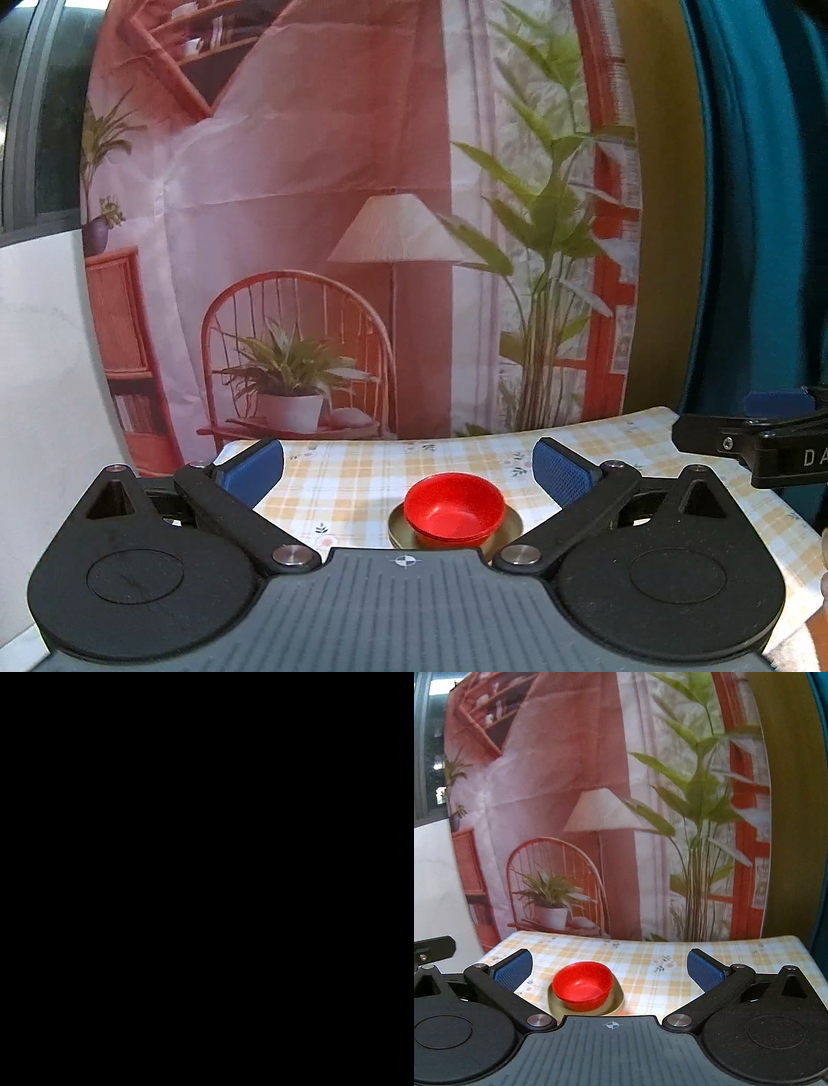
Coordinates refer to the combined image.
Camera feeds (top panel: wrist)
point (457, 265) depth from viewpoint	25.0 inches
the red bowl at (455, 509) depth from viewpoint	17.9 inches
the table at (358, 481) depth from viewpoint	21.9 inches
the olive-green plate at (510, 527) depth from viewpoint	16.2 inches
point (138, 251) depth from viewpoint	25.1 inches
